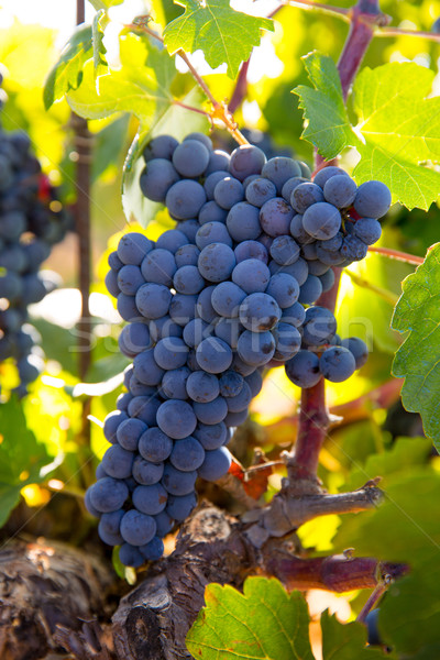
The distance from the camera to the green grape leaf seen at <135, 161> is 34 centimetres.
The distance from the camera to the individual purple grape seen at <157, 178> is 33 centimetres.
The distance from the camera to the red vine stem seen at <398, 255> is 35 centimetres.
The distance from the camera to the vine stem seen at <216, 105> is 33 centimetres.
